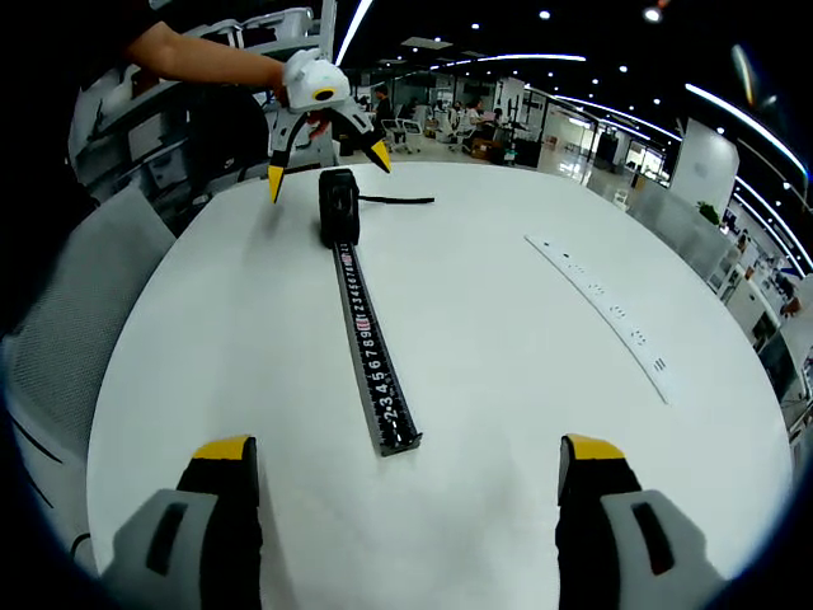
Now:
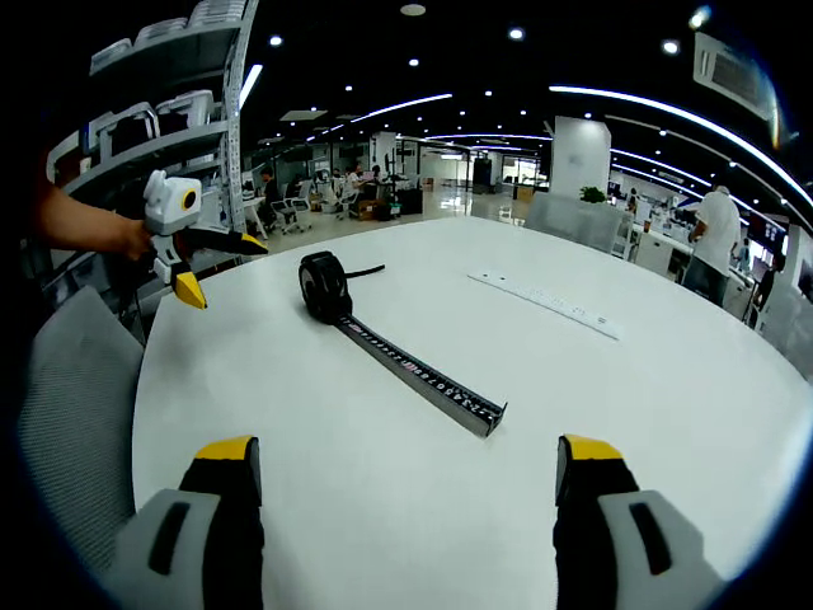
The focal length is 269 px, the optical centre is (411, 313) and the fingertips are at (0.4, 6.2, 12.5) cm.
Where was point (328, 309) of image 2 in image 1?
[332, 231]
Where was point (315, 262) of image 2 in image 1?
[326, 178]
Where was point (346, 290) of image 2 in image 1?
[355, 214]
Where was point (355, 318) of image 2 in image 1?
[354, 248]
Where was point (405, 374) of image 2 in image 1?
[352, 332]
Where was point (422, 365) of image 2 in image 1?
[376, 328]
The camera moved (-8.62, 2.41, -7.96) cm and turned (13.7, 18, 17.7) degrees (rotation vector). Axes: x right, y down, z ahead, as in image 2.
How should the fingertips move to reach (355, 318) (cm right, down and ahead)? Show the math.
Same point in image 1: (354, 248)
Lens distortion: small
Corrected for the turn = (354, 248) rotated by (-13.7, -18, -17.7) degrees = (250, 345)
Disparity in x = 250 − 355 = -105 px
Pixels from centre = 250 − 411 = -161 px
Depth = (focal length × move right − pixels from centre × move ahead) / disparity = (269 × (-8.62) − (-161) × (-7.96)) / (-105) = (-2318.78 − 1281.56) / (-105) = -3600.34 / (-105) = 34.3 cm
Right of the camera = (x − centre x) × depth / focal length = (355 − 411) × 34.3 / 269 = -7.1 cm
Down from the camera = (y − centre y) × depth / focal length = (318 − 313) × 34.3 / 269 = 0.6 cm
Offset = (right, down, depth) − fingertips = (-7.1, 0.6, 34.3) − (0.4, 6.2, 12.5) = (-7.5, -5.6, 21.8) cm
Would the fingertips close on that exact spot? no
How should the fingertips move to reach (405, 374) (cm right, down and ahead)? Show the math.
Same point in image 1: (352, 332)
Lens distortion: small
Corrected for the turn = (352, 332) rotated by (-13.7, -18, -17.7) degrees = (270, 441)
Disparity in x = 270 − 405 = -135 px
Pixels from centre = 270 − 411 = -141 px
Depth = (focal length × move right − pixels from centre × move ahead) / disparity = (269 × (-8.62) − (-141) × (-7.96)) / (-135) = (-2318.78 − 1122.36) / (-135) = -3441.14 / (-135) = 25.5 cm
Right of the camera = (x − centre x) × depth / focal length = (405 − 411) × 25.5 / 269 = -0.6 cm
Down from the camera = (y − centre y) × depth / focal length = (374 − 313) × 25.5 / 269 = 5.8 cm
Offset = (right, down, depth) − fingertips = (-0.6, 5.8, 25.5) − (0.4, 6.2, 12.5) = (-1.0, -0.4, 13.0) cm
Would the fingertips close on that exact spot? no
